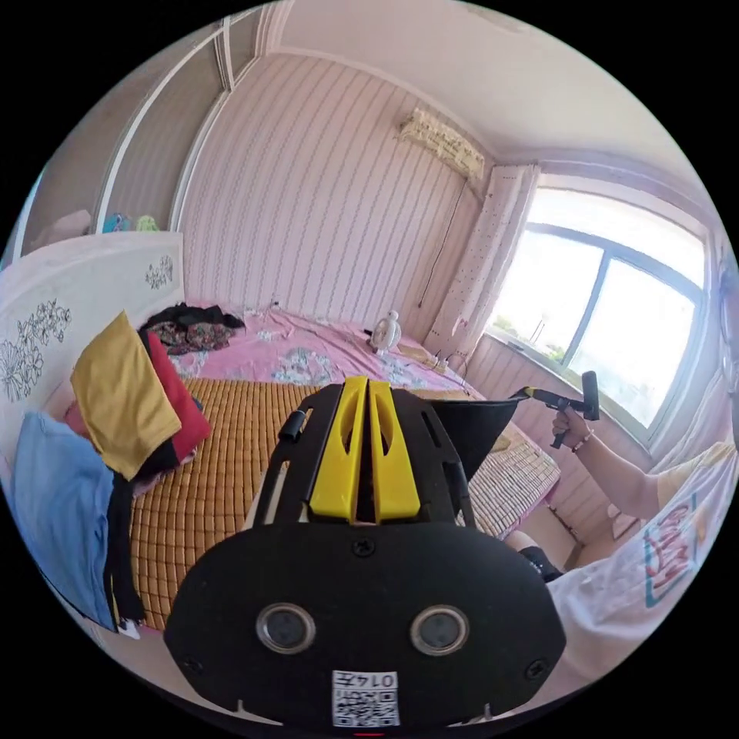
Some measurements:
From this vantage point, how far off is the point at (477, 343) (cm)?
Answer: I'd estimate 229.8 cm.
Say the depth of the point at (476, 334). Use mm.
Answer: I'd say 2228 mm.
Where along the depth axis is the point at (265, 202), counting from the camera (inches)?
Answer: Approximately 47.7 in.
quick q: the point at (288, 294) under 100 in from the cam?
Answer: yes
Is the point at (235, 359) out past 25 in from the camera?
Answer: yes
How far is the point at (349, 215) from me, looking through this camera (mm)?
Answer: Roughly 1505 mm from the viewpoint.
